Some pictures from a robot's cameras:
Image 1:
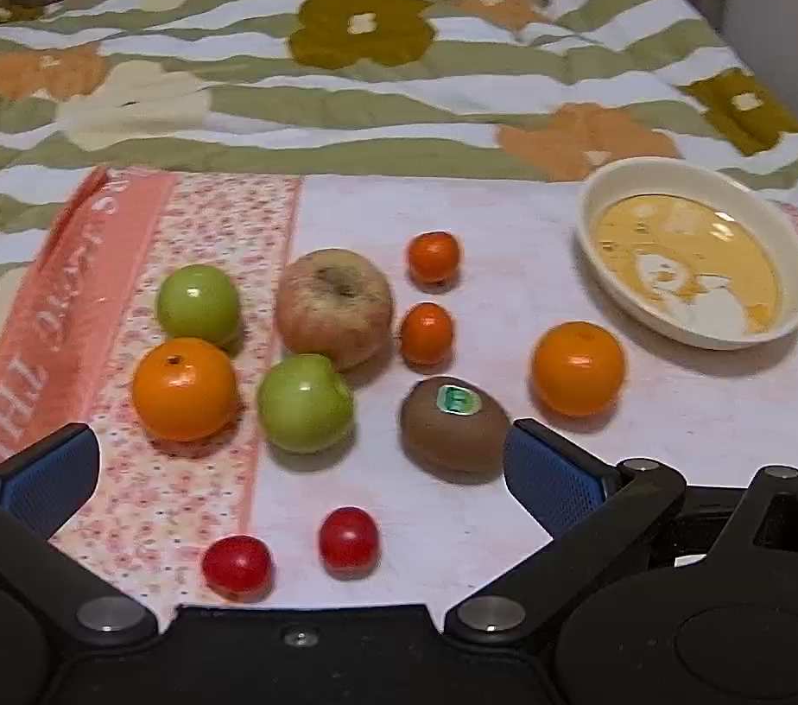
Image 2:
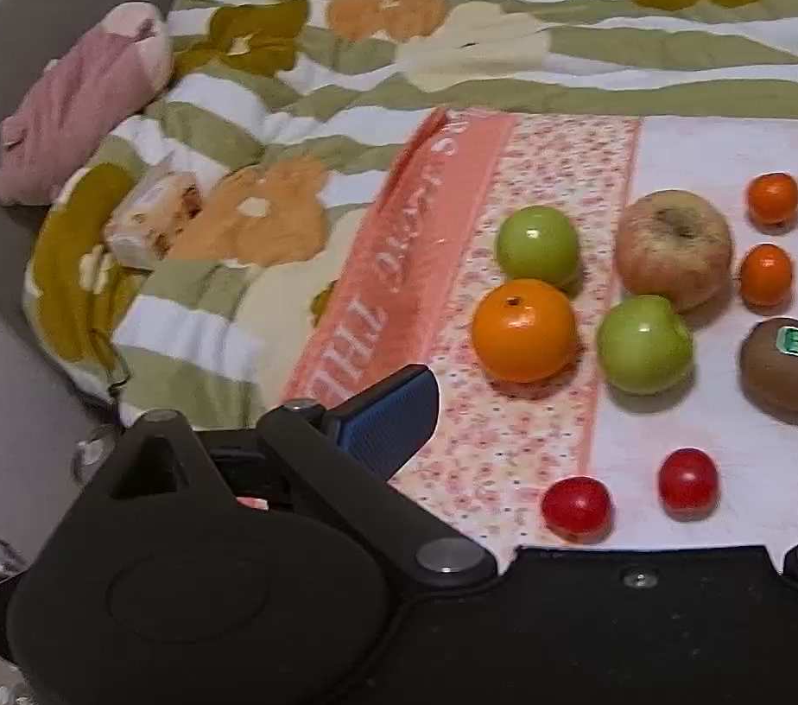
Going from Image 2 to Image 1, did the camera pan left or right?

right

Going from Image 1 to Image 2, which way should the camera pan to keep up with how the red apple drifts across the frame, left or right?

right

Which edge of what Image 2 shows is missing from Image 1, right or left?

left

